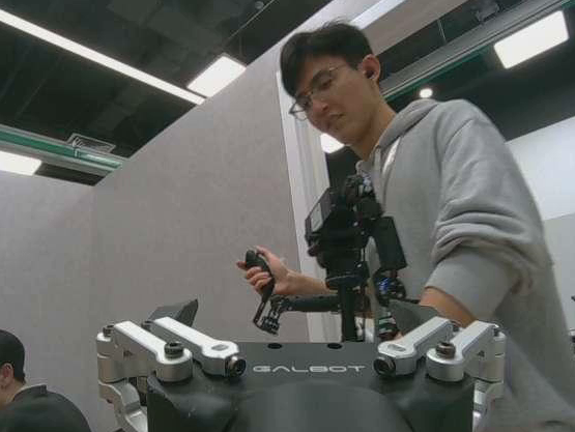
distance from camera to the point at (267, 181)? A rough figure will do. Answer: Roughly 1.1 m.
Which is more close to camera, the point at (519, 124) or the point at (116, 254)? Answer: The point at (116, 254), I think.
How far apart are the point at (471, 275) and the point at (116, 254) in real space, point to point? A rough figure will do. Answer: Around 1.5 m, point to point.
